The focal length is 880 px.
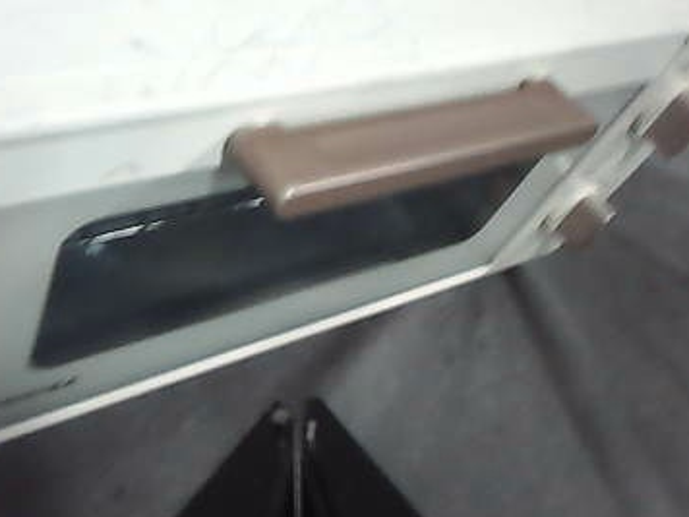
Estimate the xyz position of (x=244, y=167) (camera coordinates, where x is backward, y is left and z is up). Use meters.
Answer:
(-0.238, 0.027, 0.025)

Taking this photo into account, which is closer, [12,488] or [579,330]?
[12,488]

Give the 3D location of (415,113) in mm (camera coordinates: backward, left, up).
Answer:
(-273, -22, 45)

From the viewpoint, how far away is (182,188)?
250mm

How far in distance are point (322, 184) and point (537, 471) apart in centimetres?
26.9

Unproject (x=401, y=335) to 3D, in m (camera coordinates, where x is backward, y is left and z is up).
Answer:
(-0.470, -0.030, -0.041)

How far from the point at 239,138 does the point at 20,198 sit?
2.34 inches

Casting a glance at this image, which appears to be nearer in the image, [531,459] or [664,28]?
[664,28]

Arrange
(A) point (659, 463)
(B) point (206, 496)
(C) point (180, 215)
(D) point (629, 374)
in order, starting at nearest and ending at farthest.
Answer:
(B) point (206, 496), (C) point (180, 215), (A) point (659, 463), (D) point (629, 374)

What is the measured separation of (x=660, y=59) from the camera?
0.355m

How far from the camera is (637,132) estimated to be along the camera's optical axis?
0.410 metres

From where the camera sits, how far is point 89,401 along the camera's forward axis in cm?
34.6

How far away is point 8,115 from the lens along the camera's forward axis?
193mm

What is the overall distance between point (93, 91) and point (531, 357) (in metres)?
0.349

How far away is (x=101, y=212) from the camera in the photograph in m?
0.240

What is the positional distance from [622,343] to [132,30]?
398mm

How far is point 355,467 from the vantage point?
0.359 feet

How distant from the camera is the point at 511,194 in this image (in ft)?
1.386

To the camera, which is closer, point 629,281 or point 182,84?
point 182,84

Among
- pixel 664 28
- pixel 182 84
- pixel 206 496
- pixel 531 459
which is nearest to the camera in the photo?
pixel 206 496

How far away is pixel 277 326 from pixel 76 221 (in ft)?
0.562

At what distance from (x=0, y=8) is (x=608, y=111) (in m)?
0.260

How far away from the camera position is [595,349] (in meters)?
0.523
